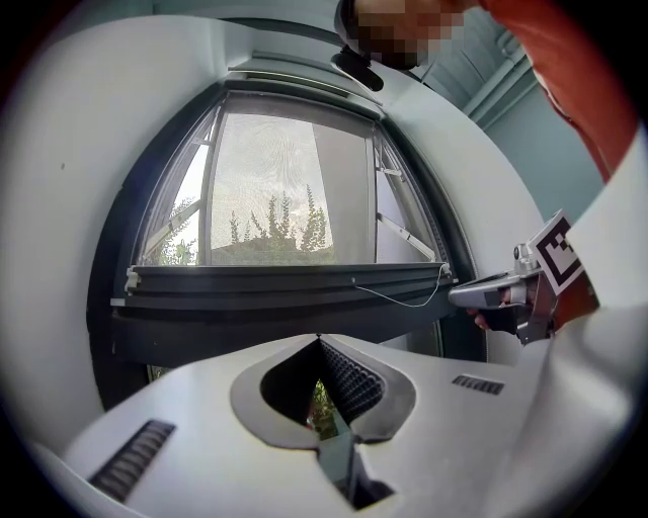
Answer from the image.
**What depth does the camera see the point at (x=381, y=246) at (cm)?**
65.1 cm.

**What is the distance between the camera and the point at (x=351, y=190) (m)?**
0.641 m.

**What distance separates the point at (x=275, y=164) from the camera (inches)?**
20.3 in.

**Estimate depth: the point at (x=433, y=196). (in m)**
0.419 m.

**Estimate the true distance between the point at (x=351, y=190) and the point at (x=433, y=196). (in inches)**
13.3 in.

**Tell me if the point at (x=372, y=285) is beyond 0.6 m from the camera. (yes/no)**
No.

